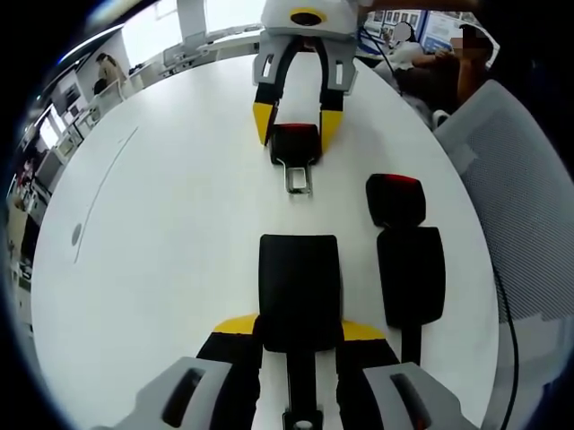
Q: What's the camera depth reading for pixel [327, 219] (m)? Answer in JSON.
A: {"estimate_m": 0.160}
Q: Which one's nearer, pixel [232, 121] or pixel [204, 225]? Answer in JSON.
A: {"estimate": "pixel [204, 225]"}
Q: Estimate how far pixel [295, 105] lies from pixel [327, 219] in the physical scene. I need it in m. Answer in JSON.
A: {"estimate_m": 0.197}
Q: Which has the larger depth value, pixel [247, 227] or pixel [213, 128]? Answer in JSON.
A: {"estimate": "pixel [213, 128]"}
Q: Camera-to-pixel [343, 117] range (m)? Answer in JSON.
A: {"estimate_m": 0.229}
Q: How much distance lies between pixel [247, 227] and pixel [343, 117], point to point (m)? Answer in JSON.
A: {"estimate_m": 0.203}
